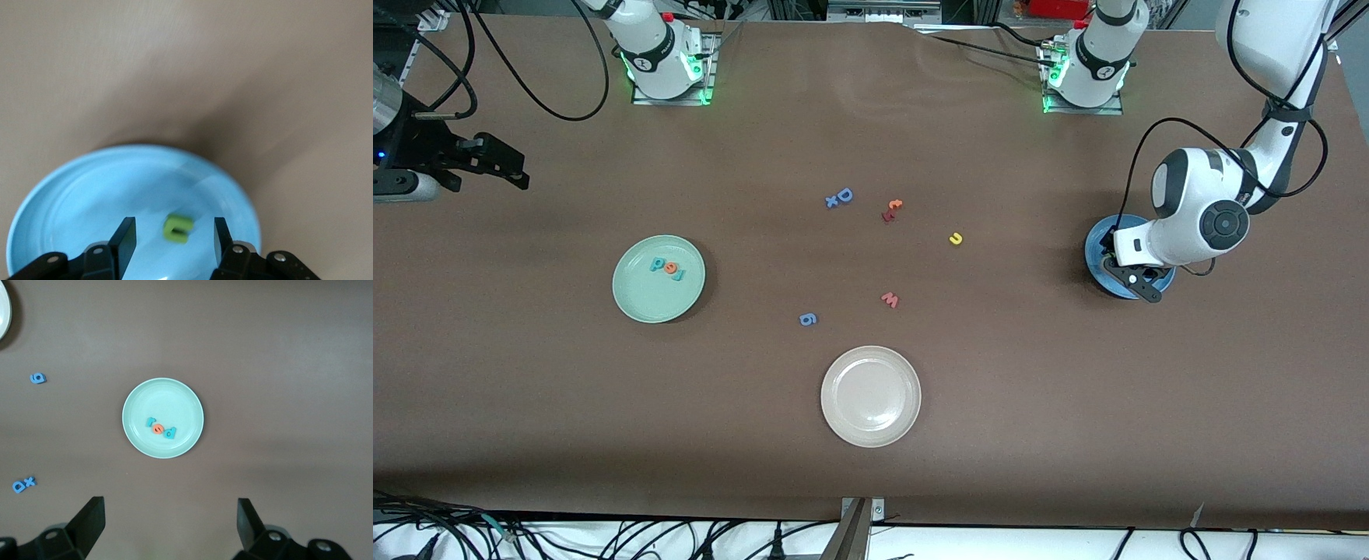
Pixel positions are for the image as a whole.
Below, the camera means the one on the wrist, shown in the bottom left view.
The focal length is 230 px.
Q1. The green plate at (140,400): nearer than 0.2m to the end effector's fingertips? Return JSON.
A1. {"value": false}

